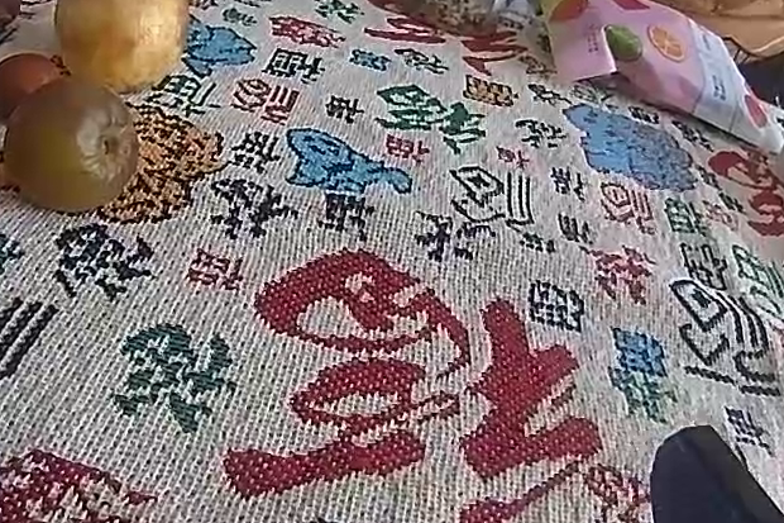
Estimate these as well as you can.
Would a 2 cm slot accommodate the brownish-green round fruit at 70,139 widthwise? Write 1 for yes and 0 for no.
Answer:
0
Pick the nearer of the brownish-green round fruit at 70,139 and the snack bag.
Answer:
the brownish-green round fruit
